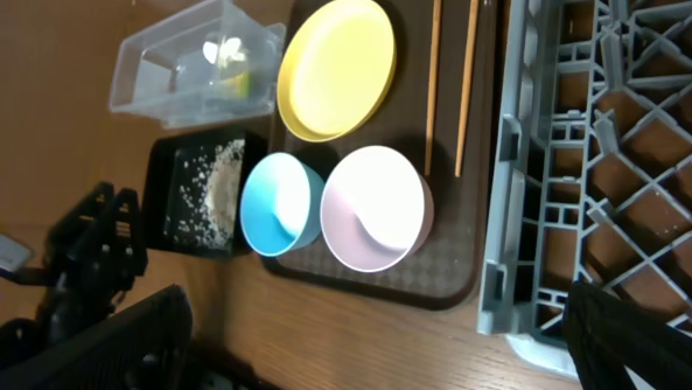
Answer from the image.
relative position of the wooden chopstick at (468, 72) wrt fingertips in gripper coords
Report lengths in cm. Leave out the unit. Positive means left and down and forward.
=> -9.4, -1.2, 30.5
